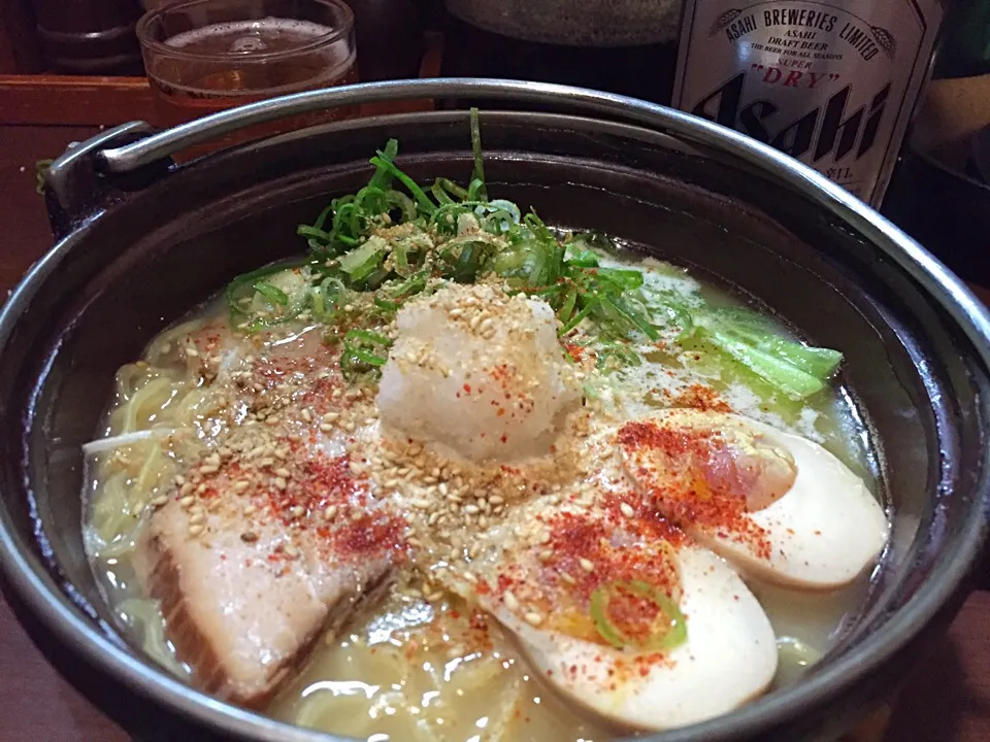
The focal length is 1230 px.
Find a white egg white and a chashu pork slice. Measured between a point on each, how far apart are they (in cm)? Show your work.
White egg white: at (682, 670), depth: about 22.6 cm
Chashu pork slice: at (266, 540), depth: about 24.8 cm
Offset in the image plane: about 8.3 cm
Depth offset = 24.8 - 22.6 = 2.2 cm
Distance = sqrt(offset in the image plane^2 + depth offset^2) = sqrt(8.3^2 + 2.2^2) = 8.6 cm
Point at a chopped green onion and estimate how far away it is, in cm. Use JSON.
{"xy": [660, 627], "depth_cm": 23.2}
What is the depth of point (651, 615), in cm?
23.3
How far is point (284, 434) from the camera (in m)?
0.273
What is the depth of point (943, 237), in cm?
36.6
